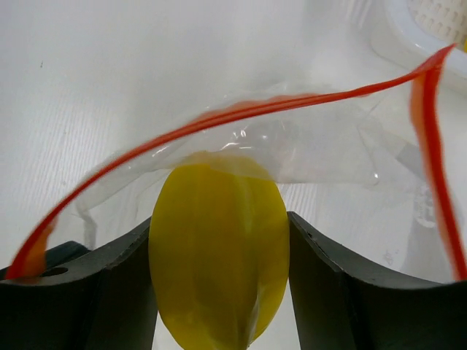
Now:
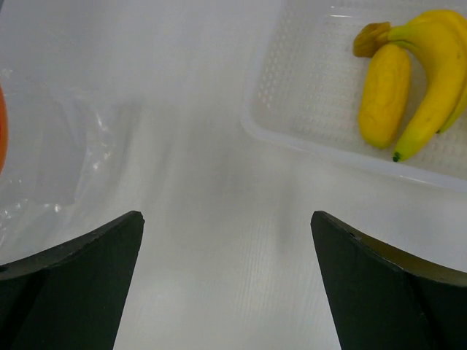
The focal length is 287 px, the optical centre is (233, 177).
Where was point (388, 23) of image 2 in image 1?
out of view
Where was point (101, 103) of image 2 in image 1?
out of view
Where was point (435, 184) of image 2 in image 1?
out of view
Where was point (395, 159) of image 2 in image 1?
out of view
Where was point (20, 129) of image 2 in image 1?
out of view
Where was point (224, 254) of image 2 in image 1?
hidden
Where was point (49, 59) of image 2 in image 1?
out of view
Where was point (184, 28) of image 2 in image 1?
out of view
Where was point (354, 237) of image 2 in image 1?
on the gripper
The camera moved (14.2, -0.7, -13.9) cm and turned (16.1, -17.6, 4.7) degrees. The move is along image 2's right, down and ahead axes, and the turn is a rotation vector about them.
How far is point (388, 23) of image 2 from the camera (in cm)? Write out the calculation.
In image 1: out of view, so can't triangulate
Estimated depth ~ 32.5 cm
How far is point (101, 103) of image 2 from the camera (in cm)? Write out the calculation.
In image 1: out of view, so can't triangulate
Estimated depth ~ 49.4 cm
